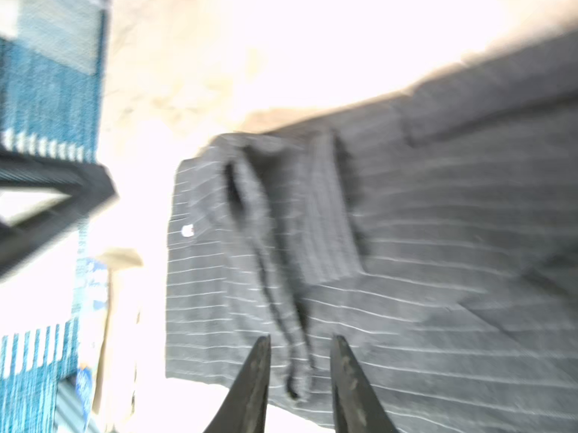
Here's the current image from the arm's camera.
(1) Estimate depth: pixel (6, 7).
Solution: ~43.3 cm
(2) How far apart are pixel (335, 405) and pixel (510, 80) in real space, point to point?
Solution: ~17.2 cm
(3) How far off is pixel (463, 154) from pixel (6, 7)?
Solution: ~70.1 cm
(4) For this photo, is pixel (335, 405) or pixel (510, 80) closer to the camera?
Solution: pixel (335, 405)
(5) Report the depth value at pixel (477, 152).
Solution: ~13.7 cm
